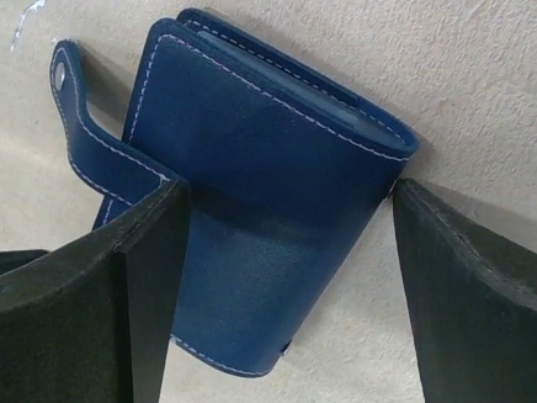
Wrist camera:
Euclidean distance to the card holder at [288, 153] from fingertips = 0.6 inches
